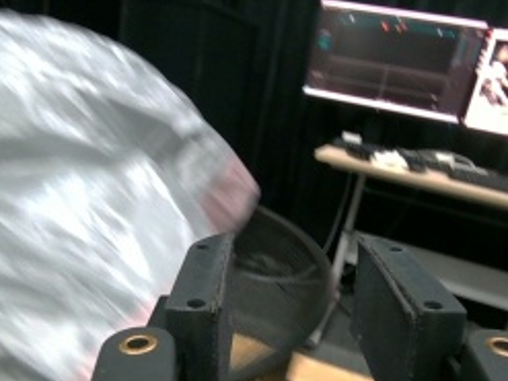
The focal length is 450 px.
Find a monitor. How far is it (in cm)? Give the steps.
Location: (393, 56)
Endpoints: (311, 46), (473, 73)
Apparent size = √((473 - 311)² + (73 - 46)²) = 164 px
True size ≈ 59.7 cm
Depth = focal length · true size / apparent size = 450 · 59.7 / 164 = 163.8 cm
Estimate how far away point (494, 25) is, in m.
1.697
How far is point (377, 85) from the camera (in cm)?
168.9
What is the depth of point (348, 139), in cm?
173.0
